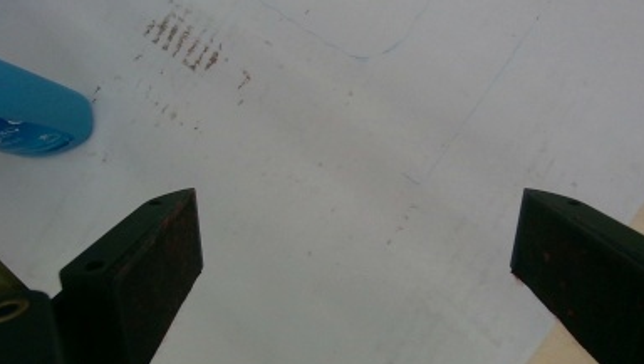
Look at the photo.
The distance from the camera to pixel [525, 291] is 25.7 cm.
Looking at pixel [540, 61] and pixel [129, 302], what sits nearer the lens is pixel [129, 302].
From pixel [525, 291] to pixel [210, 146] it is 26.5 cm.
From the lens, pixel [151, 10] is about 32.8 cm away.
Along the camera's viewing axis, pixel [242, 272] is 28.9 cm out.
